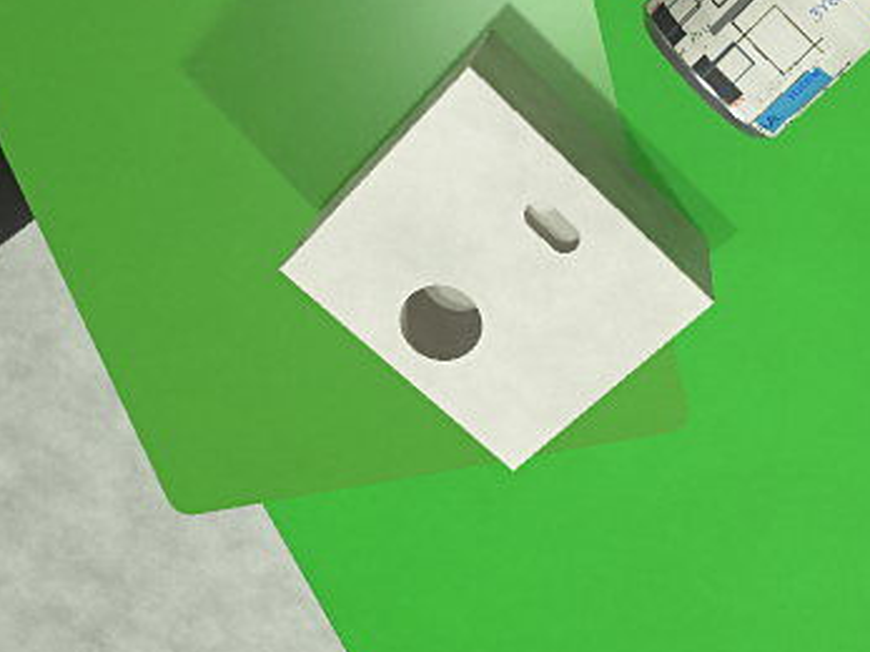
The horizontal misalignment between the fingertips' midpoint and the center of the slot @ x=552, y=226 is 7.2 cm.
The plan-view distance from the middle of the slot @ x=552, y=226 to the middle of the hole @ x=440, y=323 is 5.8 cm.
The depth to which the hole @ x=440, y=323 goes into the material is 4.6 cm.
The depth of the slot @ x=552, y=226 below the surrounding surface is 1.1 cm.
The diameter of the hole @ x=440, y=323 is 3.2 cm.
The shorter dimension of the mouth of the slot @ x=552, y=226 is 1.2 cm.
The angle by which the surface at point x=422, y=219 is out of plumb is 90°.
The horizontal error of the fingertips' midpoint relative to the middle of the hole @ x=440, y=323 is 12.6 cm.
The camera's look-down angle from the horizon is 62°.
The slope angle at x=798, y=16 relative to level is 2°.
